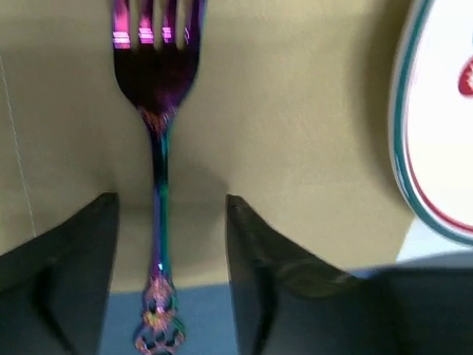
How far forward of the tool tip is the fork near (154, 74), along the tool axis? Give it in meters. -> 0.017 meters
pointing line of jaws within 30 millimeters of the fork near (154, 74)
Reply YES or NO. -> NO
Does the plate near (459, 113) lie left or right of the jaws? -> right
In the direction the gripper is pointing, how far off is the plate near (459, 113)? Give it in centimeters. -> 3.4 centimeters
